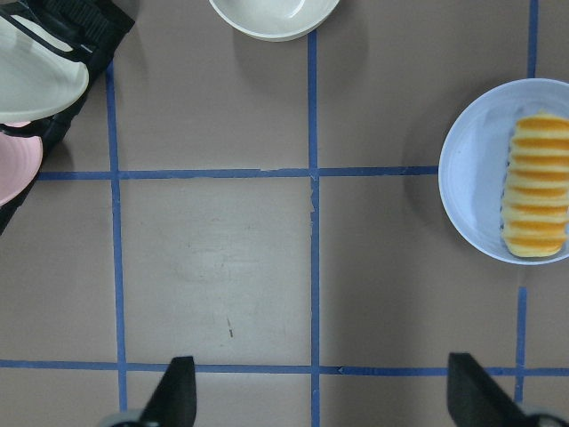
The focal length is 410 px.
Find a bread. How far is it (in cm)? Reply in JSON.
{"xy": [533, 187], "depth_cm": 43.4}
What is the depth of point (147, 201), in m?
0.498
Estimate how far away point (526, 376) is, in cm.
48.7
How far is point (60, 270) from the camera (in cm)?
51.2
